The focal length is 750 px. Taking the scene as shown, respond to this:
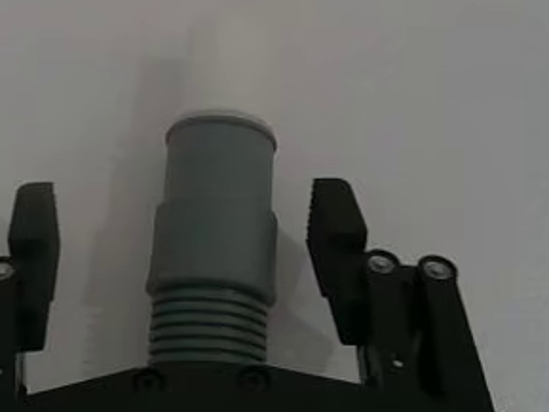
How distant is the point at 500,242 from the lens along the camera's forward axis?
0.705 ft

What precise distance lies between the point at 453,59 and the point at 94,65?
10.8 centimetres

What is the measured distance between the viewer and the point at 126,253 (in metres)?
0.19

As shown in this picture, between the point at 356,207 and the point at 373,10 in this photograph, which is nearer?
the point at 356,207

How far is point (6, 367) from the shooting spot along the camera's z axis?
0.12 meters

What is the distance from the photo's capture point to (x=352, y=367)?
0.634ft

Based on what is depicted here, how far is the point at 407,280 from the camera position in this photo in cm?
15.6

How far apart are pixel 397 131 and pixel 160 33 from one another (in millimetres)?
73

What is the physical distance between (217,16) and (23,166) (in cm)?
7.1

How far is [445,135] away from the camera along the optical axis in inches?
8.76

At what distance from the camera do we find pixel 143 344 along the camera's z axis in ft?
0.59

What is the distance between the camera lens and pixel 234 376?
0.12 meters

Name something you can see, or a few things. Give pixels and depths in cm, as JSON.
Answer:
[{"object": "short hose", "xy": [215, 289], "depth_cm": 15.6}]

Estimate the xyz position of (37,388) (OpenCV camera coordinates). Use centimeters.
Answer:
(-5.4, 4.2, 17.1)

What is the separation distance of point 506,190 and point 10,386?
0.15m

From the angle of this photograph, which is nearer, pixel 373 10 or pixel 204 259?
pixel 204 259

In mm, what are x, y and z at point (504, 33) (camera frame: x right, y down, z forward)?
(72, -55, 242)
